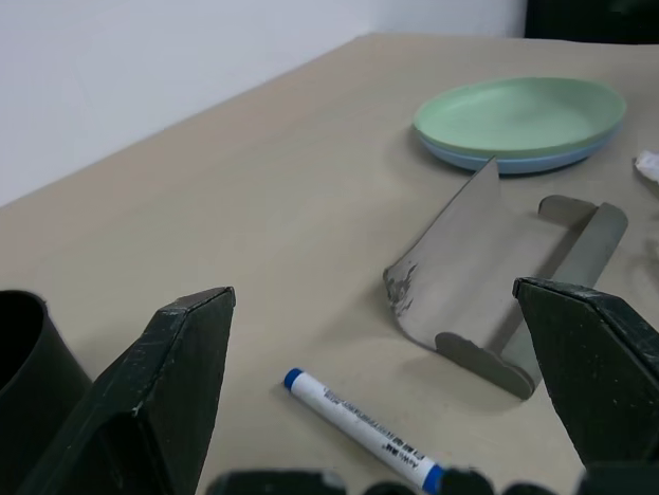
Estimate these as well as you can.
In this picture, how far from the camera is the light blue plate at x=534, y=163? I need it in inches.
That's 13.4 inches.
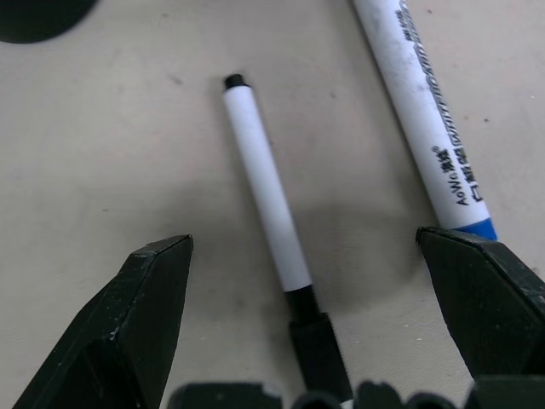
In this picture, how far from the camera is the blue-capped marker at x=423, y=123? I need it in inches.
That's 3.8 inches.
